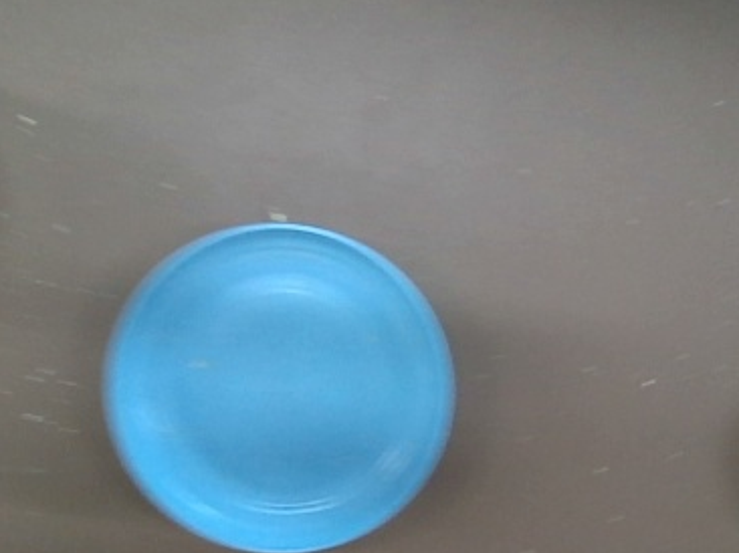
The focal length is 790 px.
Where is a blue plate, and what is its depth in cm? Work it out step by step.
Position in the image: (279, 366)
Endpoints: (106, 388), (453, 388)
Span in pixels = 453 - 106 = 347 px
Actual span ≈ 20.3 cm
Depth = focal length * actual span / span in pixels = 790 * 20.3 / 347 = 46.2 cm
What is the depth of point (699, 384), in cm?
49.7
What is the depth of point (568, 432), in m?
0.50
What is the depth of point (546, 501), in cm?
50.3
